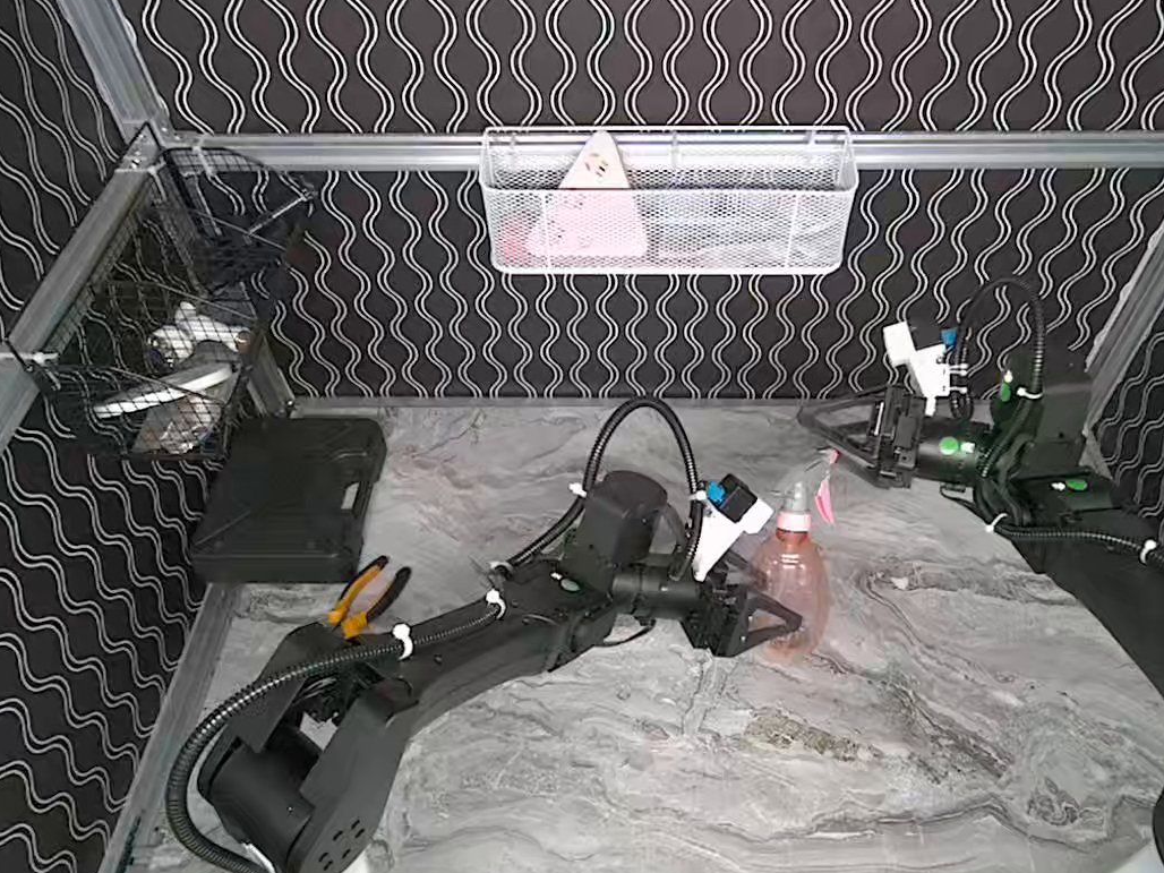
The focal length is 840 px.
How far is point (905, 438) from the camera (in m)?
0.70
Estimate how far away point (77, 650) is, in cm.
82.6
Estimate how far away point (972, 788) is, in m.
0.89
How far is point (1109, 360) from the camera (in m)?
1.17
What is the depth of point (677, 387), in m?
1.26
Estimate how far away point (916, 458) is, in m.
0.72
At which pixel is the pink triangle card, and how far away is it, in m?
(590, 211), 0.916 m
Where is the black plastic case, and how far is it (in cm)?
(291, 496), 105.8 cm
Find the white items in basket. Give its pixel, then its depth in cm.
(195, 359), 88.5 cm
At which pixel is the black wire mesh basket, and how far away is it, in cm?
(155, 345), 85.9 cm
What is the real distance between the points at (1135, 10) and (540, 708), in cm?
95.6
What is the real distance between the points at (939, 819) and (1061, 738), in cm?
17.4
